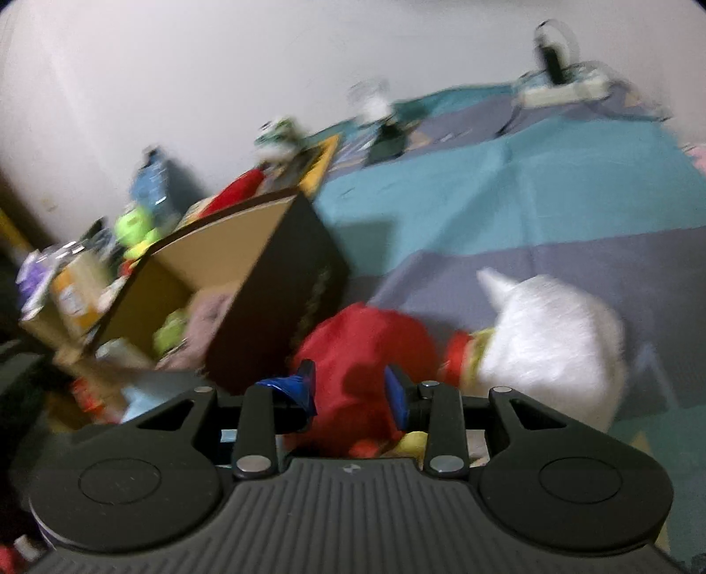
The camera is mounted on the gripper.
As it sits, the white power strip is 0.032 m tall.
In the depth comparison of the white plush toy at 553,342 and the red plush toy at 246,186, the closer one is the white plush toy.
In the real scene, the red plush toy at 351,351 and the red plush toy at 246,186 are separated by 0.546 m, point to point.
